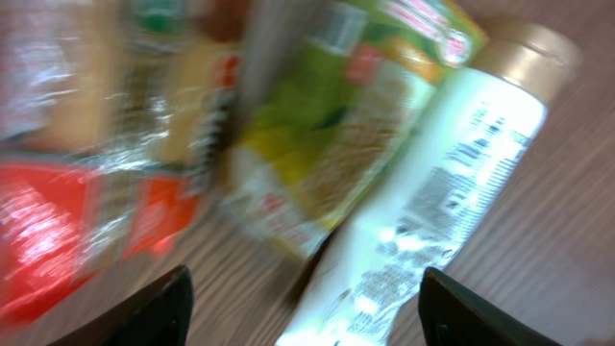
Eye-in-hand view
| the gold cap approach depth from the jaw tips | 0.079 meters. |
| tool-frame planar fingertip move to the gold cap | 0.103 meters to the right and 0.060 meters up. |
